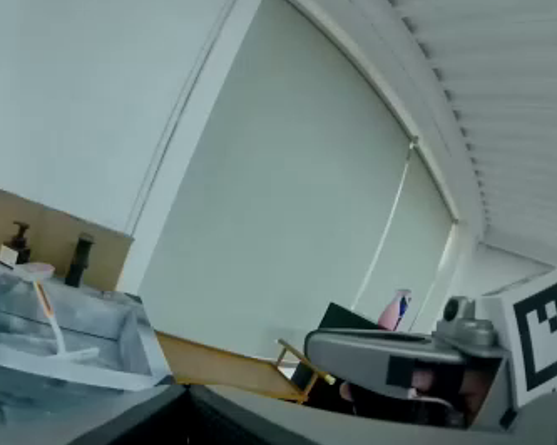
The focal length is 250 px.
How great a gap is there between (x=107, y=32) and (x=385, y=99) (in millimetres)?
1874

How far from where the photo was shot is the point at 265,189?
4.318ft

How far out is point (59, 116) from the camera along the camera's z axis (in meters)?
0.580

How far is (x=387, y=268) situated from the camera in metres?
2.329

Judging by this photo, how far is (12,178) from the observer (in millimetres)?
495

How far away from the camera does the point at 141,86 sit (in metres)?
0.749

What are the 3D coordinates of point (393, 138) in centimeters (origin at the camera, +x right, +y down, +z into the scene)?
(93.7, -67.0, 209.7)

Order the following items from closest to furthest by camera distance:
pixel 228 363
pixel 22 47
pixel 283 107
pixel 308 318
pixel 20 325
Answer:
pixel 20 325 → pixel 22 47 → pixel 228 363 → pixel 283 107 → pixel 308 318

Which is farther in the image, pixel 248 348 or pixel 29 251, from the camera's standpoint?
pixel 248 348

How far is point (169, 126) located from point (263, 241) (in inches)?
29.64

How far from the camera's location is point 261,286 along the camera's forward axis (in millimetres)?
1404

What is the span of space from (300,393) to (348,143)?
1465 mm

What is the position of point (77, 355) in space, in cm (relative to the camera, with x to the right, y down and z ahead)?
(-46.8, 32.5, 42.3)

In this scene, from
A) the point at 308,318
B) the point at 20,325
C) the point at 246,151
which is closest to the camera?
the point at 20,325

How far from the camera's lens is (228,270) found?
1.241 m

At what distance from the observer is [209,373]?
2.609 feet

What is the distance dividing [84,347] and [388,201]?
7.344ft

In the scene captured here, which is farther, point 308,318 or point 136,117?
point 308,318

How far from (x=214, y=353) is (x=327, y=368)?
955 millimetres

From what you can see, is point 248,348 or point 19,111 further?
point 248,348

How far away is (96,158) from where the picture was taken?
67.5cm

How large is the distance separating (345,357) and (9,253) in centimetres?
81.3

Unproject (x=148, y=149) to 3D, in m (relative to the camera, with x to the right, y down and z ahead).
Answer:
(-0.431, -0.269, 0.790)
